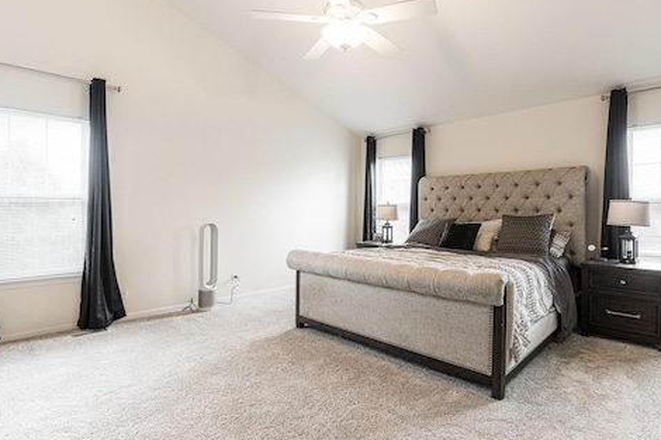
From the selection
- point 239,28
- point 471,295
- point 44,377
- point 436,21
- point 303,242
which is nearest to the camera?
point 471,295

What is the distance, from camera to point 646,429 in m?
1.90

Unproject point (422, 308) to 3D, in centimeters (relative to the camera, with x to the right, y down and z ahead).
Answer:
(66, 62, 266)

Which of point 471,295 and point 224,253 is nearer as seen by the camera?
point 471,295

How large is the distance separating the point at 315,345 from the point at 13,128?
3260 mm

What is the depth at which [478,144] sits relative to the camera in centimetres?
478

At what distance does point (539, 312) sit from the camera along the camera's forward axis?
2717 mm

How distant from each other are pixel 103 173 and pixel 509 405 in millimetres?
3937

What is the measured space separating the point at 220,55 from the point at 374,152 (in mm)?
2611

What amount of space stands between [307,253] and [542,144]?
2.97 meters

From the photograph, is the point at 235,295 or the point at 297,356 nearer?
the point at 297,356

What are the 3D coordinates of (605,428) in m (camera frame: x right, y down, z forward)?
(1.47, 1.11, 1.93)

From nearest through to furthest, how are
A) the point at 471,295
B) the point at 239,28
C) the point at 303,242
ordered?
the point at 471,295, the point at 239,28, the point at 303,242

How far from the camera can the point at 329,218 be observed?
19.7 feet

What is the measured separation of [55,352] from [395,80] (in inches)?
165

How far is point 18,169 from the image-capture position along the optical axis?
12.0 feet

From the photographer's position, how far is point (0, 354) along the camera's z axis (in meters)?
3.26

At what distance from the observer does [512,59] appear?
3599 mm

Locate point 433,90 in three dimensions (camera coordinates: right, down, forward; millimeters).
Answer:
(1248, -1546, 4451)

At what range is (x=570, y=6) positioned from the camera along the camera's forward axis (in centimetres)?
284

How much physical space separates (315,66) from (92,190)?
2.74 metres

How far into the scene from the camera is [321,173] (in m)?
5.83

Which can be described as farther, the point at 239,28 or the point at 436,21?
the point at 239,28
